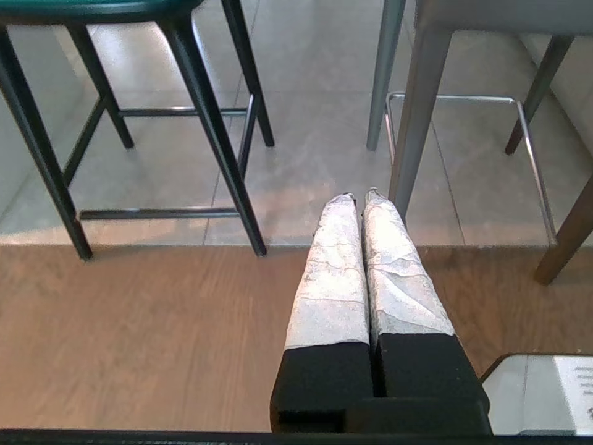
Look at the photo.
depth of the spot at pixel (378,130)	39.7 inches
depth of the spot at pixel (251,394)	26.7 inches
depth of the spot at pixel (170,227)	35.5 inches
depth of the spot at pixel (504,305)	29.1 inches
